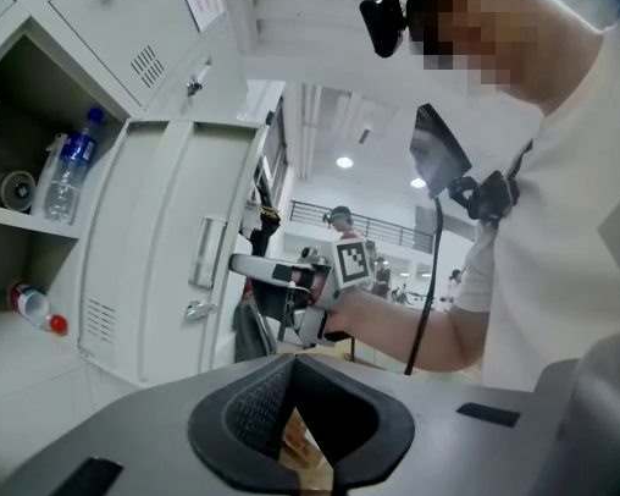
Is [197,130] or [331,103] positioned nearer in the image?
[197,130]

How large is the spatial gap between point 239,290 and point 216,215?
0.78 m

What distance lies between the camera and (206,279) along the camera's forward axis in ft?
0.70

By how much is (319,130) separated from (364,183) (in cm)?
239.9

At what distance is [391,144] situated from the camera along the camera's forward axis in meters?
4.51

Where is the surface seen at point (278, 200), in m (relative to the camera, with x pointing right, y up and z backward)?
(-0.935, 1.454, -5.558)

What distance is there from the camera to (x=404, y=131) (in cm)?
404.1

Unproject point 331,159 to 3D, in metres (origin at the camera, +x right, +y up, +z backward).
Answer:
(0.681, 2.712, -5.454)

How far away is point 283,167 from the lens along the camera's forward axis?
547.9 cm

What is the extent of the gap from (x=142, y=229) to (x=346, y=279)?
0.29 m

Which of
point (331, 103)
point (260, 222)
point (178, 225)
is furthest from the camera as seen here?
point (331, 103)

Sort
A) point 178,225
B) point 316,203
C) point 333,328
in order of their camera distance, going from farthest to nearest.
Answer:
1. point 316,203
2. point 333,328
3. point 178,225

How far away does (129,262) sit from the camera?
18.9 centimetres

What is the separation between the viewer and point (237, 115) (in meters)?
0.59

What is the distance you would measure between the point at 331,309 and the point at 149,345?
0.27 m

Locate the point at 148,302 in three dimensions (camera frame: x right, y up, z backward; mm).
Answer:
(-220, -71, -191)

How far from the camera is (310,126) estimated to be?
438.7 centimetres

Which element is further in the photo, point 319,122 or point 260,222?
point 319,122

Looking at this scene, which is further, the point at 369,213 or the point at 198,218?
the point at 369,213

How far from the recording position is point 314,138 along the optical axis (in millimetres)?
4787

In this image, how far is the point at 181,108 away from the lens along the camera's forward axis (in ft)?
1.03

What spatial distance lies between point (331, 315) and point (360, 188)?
653.8 centimetres

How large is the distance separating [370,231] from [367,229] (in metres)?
0.12
